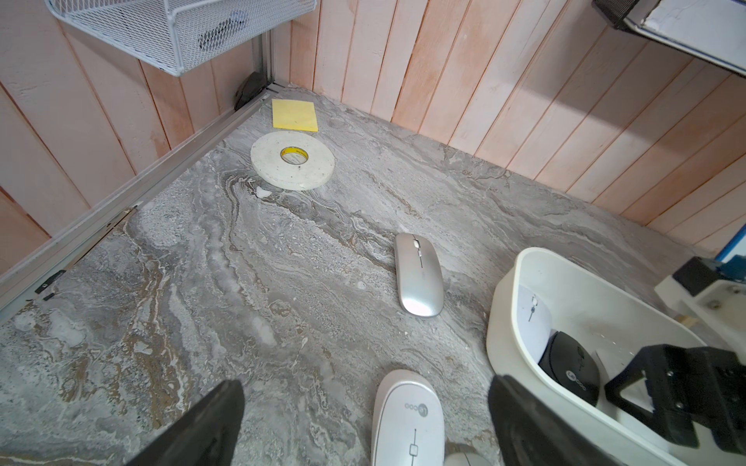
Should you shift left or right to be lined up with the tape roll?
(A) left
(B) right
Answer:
A
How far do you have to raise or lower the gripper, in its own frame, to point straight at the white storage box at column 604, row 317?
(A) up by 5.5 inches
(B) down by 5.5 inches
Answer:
B
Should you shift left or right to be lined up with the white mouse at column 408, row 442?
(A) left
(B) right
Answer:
B
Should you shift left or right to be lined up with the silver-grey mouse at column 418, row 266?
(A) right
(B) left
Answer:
A
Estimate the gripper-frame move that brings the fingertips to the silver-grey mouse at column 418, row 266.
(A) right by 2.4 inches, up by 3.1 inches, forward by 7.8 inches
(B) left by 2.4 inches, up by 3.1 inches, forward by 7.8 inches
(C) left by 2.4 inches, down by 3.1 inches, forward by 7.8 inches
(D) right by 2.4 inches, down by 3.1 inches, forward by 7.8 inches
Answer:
D
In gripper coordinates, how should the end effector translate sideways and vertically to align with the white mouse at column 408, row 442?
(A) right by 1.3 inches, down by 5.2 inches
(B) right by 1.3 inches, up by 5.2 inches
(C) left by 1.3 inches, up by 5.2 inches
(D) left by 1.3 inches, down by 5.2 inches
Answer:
A
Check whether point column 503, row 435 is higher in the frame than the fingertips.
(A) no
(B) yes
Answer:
A
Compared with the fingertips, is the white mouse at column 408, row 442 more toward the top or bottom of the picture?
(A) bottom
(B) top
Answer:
A
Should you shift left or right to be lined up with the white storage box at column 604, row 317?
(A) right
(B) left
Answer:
A
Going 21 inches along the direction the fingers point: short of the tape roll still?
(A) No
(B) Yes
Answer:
A
